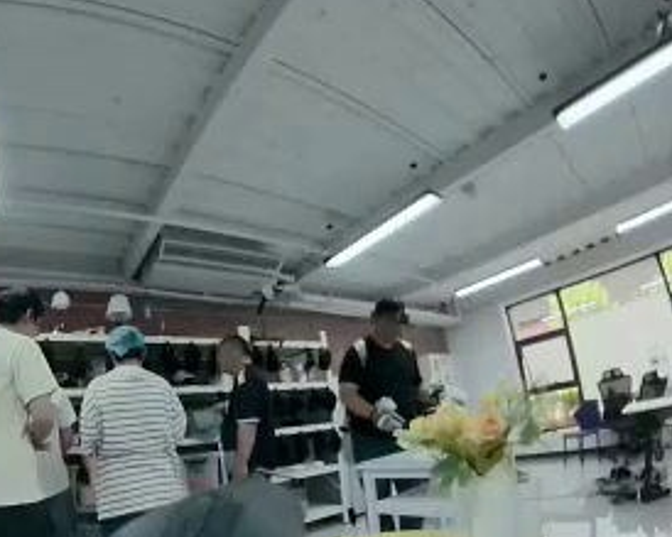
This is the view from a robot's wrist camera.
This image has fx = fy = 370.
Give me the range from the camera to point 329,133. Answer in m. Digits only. 2.80
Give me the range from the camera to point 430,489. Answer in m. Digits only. 2.00
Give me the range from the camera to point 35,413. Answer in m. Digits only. 0.91
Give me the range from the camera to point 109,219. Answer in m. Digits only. 2.91
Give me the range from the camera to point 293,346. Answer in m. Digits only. 3.76
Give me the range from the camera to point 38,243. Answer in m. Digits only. 2.83
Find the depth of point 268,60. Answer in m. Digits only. 1.87
